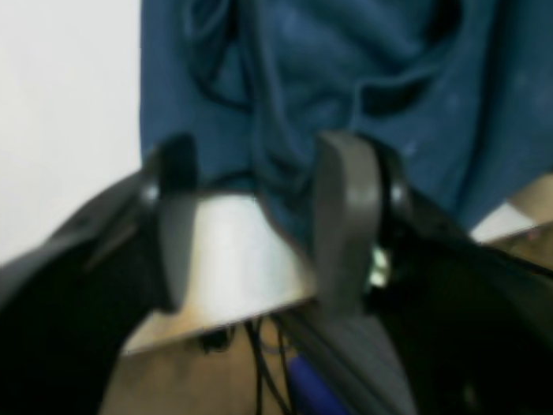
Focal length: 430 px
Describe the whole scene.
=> A piece of dark blue cloth lies bunched up in folds on a white surface, reaching over towards its edge. Two dark gripper fingers come in from the bottom corners, out of focus. Below the edge of the surface there are dark cables, a brownish area and a small patch of bright blue.
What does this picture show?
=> A close-up, blurry view of crumpled dark blue fabric on a white surface, with the dark fingers of a gripper in front of it.
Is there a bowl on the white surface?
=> No, there's no bowl.
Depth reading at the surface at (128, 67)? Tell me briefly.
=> It's roughly 132 millimetres from the lens.
